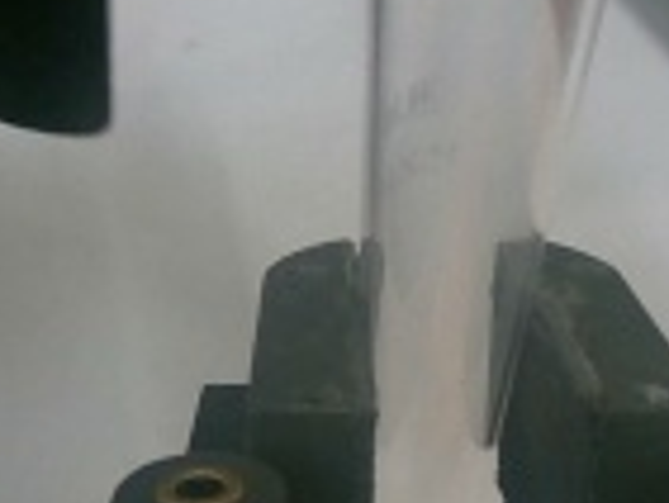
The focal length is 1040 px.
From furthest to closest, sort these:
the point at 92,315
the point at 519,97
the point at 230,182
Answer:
the point at 230,182 → the point at 92,315 → the point at 519,97

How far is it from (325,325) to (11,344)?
0.23 meters

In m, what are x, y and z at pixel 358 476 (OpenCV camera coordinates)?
(0.002, 0.017, 0.077)

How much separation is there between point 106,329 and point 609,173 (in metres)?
0.15

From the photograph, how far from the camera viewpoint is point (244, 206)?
1.043ft

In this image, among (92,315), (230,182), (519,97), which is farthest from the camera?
(230,182)

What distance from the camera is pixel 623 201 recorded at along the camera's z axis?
29.2cm

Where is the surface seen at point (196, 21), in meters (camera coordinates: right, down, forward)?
(-0.050, -0.083, 0.386)

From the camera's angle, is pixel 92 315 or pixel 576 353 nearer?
pixel 576 353

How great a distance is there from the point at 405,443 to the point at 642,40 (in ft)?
0.90

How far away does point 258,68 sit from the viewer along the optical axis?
0.36m

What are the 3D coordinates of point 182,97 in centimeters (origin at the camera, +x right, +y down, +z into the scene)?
(-5.1, -5.2, 35.8)

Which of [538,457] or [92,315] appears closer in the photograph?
[538,457]

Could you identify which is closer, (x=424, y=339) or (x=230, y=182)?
(x=424, y=339)

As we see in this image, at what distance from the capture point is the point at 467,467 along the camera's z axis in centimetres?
9.7

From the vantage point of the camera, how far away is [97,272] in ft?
1.01

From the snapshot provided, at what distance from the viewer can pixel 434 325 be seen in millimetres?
85

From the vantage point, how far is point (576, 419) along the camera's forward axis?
0.08 m

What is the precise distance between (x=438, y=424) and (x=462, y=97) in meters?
0.03

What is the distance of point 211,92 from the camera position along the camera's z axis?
1.171 ft

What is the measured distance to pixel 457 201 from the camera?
0.08 m

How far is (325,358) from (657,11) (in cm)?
29.7
